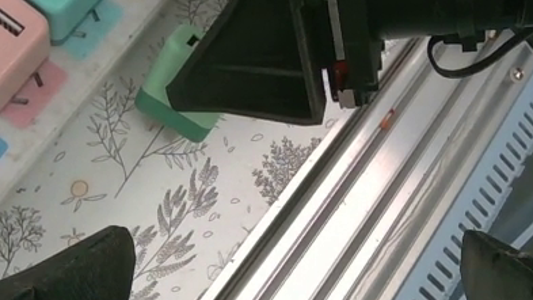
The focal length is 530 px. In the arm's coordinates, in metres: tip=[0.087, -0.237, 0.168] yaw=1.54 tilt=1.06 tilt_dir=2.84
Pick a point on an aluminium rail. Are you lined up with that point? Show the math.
Aluminium rail: at (309, 226)
Where the gripper would land if lowered vertically: (174, 240)
Error right in the picture ≈ 0.085 m
Error up in the picture ≈ 0.010 m
Picture right, in the arm's axes = (cos(yaw), sin(yaw)) = (cos(1.54), sin(1.54)) = (0.031, 1.000)
Picture up, in the arm's axes = (-sin(yaw), cos(yaw)) = (-1.000, 0.031)
Move = error right · picture right + error up · picture up = 0.085 · (0.031, 1.000) + 0.010 · (-1.000, 0.031) = (-0.007, 0.085) m
Goal = tip + move = (0.087, -0.237) + (-0.007, 0.085) = (0.080, -0.152) m
Length of the move = √((-0.007)² + 0.085²) = 0.085 m
Lined up (within 0.02 m)? 0.085 ≥ 0.02, so no
